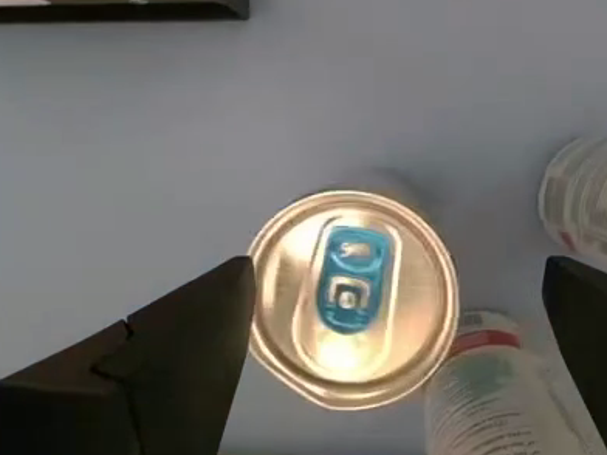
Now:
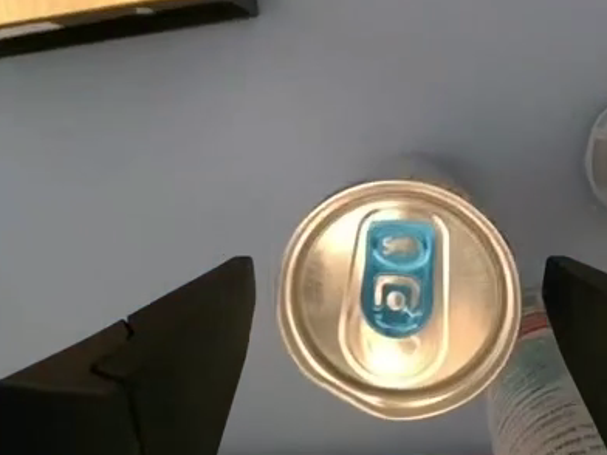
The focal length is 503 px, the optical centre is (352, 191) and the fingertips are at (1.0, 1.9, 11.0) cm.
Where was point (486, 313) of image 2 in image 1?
[427, 318]
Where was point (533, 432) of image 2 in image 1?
[465, 438]
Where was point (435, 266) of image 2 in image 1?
[386, 272]
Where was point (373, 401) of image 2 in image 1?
[319, 392]
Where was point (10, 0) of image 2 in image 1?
out of view
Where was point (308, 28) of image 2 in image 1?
[297, 37]
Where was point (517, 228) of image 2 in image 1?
[470, 250]
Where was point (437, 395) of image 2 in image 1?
[377, 389]
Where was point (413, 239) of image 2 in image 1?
[369, 245]
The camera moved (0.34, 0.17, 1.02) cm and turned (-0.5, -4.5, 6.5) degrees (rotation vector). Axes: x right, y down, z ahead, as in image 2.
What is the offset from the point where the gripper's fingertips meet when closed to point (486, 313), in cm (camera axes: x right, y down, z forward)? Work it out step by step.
In image 1: (427, 318)
Lens distortion: small
Without the rotation = (427, 318) rotated by (0.5, 4.5, -6.5) degrees = (482, 304)
Disparity in y = 304 - 313 = -9 px, too small to triangulate
Depth: about 9.4 cm
Right of the camera = (x - centre x) * depth / focal length = (486 - 352) * 9.4 / 503 = 2.5 cm
Down from the camera = (y - centre y) * depth / focal length = (313 - 191) * 9.4 / 503 = 2.3 cm
From the fingertips = (right, down, depth) - fingertips = (2.5, 2.3, 9.4) - (1.0, 1.9, 11.0) = (1.5, 0.4, -1.6) cm
If I closed now, would that point be between the fingertips? yes
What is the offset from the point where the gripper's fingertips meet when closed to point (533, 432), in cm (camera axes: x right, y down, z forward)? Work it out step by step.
In image 1: (465, 438)
Lens distortion: small, but the parallax is too slight for a reliable depth
Depth: about 13.8 cm
Right of the camera = (x - centre x) * depth / focal length = (533 - 352) * 13.8 / 503 = 5.0 cm
Down from the camera = (y - centre y) * depth / focal length = (432 - 191) * 13.8 / 503 = 6.6 cm
From the fingertips = (right, down, depth) - fingertips = (5.0, 6.6, 13.8) - (1.0, 1.9, 11.0) = (4.0, 4.7, 2.8) cm
If I closed now, would that point be between the fingertips? no
